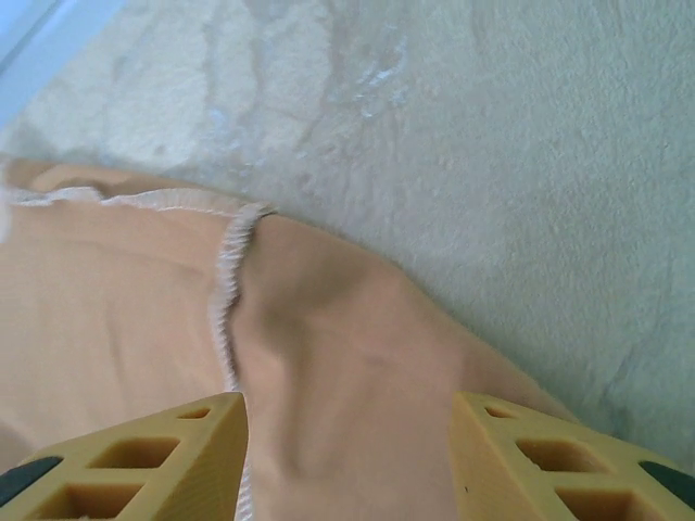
Tell me the distance from the viewpoint to the spot at (348, 444). (in cm) Tell me briefly.
12.2 centimetres, roughly.
Given 4.5 centimetres, is the spot at (414, 370) nearer the camera than that? Answer yes or no.
No.
Compared to the spot at (243, 21), how much farther from the lens is the spot at (135, 37)? (in cm) Tell me briefly.
2.1 centimetres more distance.
So how far away from us is the spot at (276, 280) in this picture? (in cm) Tell me briefly.
Somewhere near 12.5 centimetres.
From the camera, how far is the spot at (312, 192)? (in cm) Answer in a sentence.
That's 12.3 centimetres.
